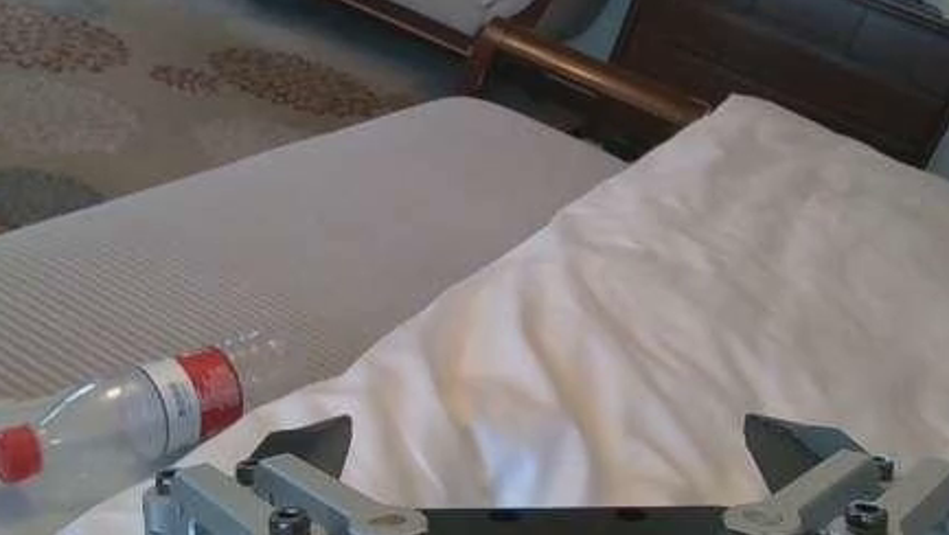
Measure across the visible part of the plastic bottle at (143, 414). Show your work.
True size ≈ 19.9 cm
Edges: (5, 484), (281, 345)
Size in the image = √((281 - 5)² + (484 - 345)²) = 309 px
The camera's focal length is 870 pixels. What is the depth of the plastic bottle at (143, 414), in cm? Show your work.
Depth = focal length × true size / size in the image = 870 × 19.9 / 309 = 56.0 cm
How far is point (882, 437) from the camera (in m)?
0.580
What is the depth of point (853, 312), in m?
0.784
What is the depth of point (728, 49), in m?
2.897
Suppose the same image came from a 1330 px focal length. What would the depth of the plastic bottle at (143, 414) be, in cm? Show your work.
Depth = focal length × true size / size in the image = 1330 × 19.9 / 309 = 85.7 cm
